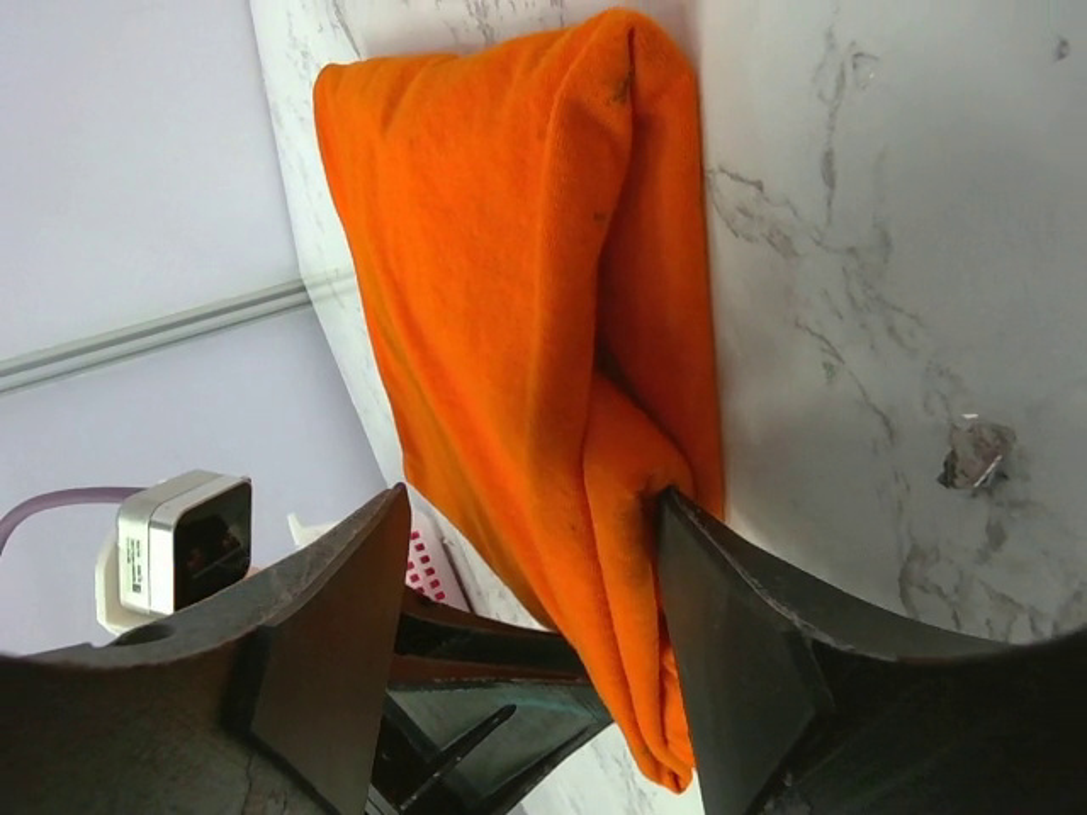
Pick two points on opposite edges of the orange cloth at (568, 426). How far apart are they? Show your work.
Physical span ≈ 18.7 cm
Edges: (495, 48), (632, 751)
Span in the image = √((632 - 495)² + (751 - 48)²) = 716 px
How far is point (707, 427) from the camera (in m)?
0.14
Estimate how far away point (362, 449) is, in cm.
87.5
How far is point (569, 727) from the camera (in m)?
0.21
